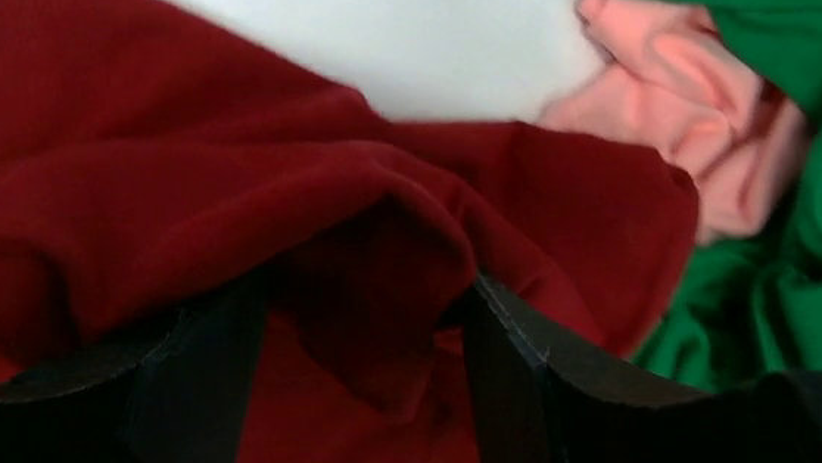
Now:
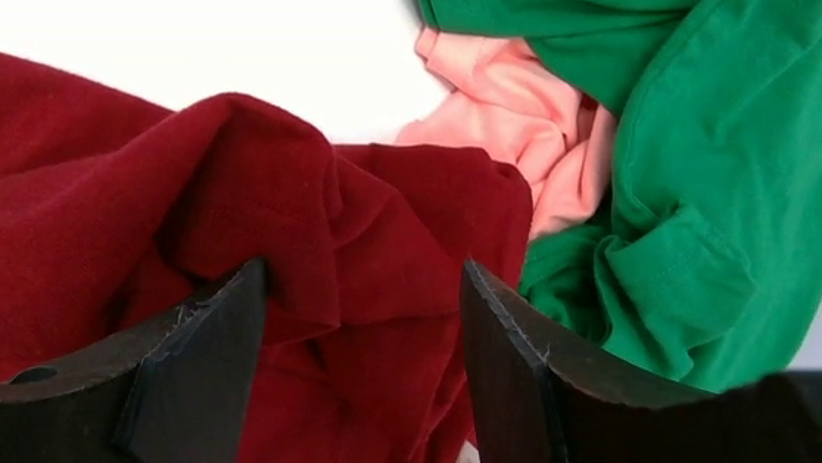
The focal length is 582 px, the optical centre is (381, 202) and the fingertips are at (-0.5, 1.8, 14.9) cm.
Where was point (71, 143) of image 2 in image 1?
[186, 97]
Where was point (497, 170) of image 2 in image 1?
[670, 176]
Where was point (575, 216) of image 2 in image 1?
[733, 229]
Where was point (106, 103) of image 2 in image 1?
[229, 54]
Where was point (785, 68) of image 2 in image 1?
out of view
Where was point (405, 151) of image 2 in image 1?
[557, 136]
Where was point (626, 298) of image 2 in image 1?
[790, 339]
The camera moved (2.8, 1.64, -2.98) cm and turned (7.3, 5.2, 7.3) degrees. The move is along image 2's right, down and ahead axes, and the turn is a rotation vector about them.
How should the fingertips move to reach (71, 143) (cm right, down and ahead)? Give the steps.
Match in image 1: (186, 97)
Lens distortion: small
Corrected for the turn = (186, 97) rotated by (-7.3, -5.2, -7.3) degrees = (121, 199)
Shift in y = 199 - 143 = 56 px
Pixels from centre = 199 - 202 = -3 px
Depth = (focal length * move down - pixels from centre * move ahead) / shift = (582 * 1.64 - (-3) * (-2.98)) / 56 = (954.48 - 8.94) / 56 = 945.54 / 56 = 16.9 cm
Right of the camera = (x - centre x) * depth / focal length = (71 - 381) * 16.9 / 582 = -9.0 cm
Down from the camera = (y - centre y) * depth / focal length = (143 - 202) * 16.9 / 582 = -1.7 cm
Offset = (right, down, depth) - fingertips = (-9.0, -1.7, 16.9) - (-0.5, 1.8, 14.9) = (-8.5, -3.5, 2.0) cm
Between the fingers? no
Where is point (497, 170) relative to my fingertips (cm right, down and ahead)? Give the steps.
Match in image 1: (670, 176)
Lens distortion: small
Corrected for the turn = (670, 176) rotated by (-7.3, -5.2, -7.3) degrees = (606, 218)
Shift in x = 606 - 497 = 109 px
Pixels from centre = 606 - 381 = 225 px
Depth = (focal length * move right - pixels from centre * move ahead) / shift = (582 * 2.8 - 225 * (-2.98)) / 109 = (1629.6 - (-670.5)) / 109 = 2300.1 / 109 = 21.1 cm
Right of the camera = (x - centre x) * depth / focal length = (497 - 381) * 21.1 / 582 = 4.2 cm
Down from the camera = (y - centre y) * depth / focal length = (170 - 202) * 21.1 / 582 = -1.2 cm
Offset = (right, down, depth) - fingertips = (4.2, -1.2, 21.1) - (-0.5, 1.8, 14.9) = (4.7, -3.0, 6.2) cm
Between the fingers? no
